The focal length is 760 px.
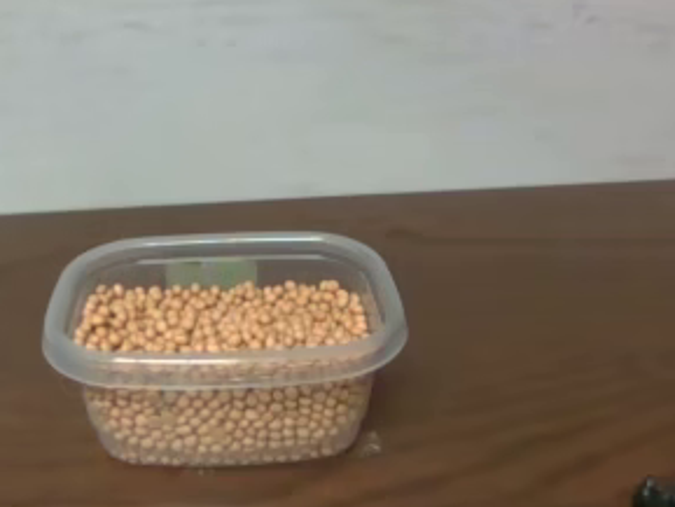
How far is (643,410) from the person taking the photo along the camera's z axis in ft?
1.329

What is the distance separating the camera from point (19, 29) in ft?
1.755

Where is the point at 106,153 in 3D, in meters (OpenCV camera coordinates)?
(-0.183, -0.079, 0.585)

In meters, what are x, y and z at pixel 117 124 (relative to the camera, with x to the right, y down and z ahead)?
(-0.171, -0.099, 0.578)

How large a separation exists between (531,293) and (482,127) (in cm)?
18.1

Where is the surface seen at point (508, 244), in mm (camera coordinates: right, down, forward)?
(120, -5, 571)

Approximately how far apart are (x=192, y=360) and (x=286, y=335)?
0.062m

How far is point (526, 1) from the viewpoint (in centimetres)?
60.3

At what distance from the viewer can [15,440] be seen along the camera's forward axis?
354 millimetres

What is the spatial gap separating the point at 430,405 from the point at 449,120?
0.297 metres

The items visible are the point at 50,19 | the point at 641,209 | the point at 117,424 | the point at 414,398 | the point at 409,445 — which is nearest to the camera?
the point at 117,424

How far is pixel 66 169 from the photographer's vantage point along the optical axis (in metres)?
0.584

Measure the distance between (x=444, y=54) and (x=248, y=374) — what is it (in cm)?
38.2

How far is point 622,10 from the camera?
0.620m

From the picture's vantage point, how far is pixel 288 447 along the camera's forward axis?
34.1 centimetres

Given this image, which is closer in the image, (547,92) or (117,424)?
(117,424)

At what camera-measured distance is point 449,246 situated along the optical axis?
0.564 m

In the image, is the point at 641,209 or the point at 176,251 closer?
the point at 176,251

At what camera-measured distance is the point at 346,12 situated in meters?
0.578

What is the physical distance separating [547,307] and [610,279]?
6.2 cm

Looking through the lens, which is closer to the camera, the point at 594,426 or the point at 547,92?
the point at 594,426

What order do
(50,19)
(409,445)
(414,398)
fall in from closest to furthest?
(409,445) < (414,398) < (50,19)

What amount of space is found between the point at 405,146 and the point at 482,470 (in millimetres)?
333
